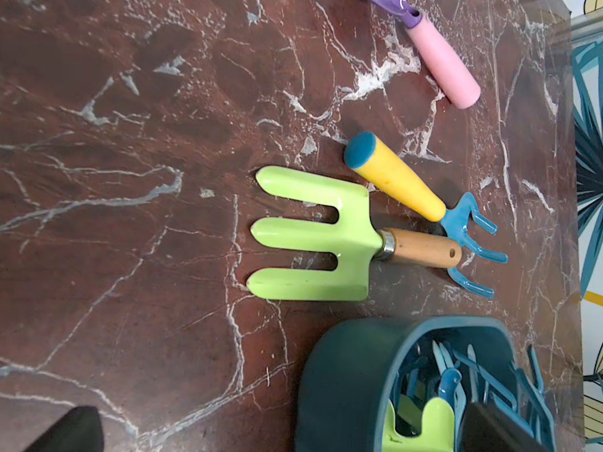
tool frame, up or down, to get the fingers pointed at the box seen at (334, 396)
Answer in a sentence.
For pointing at the box seen at (334, 396), the required vertical shift in the gripper's frame is down.
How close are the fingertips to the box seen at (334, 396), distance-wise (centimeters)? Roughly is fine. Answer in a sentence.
The separation between the fingertips and the box seen at (334, 396) measures 10 centimeters.
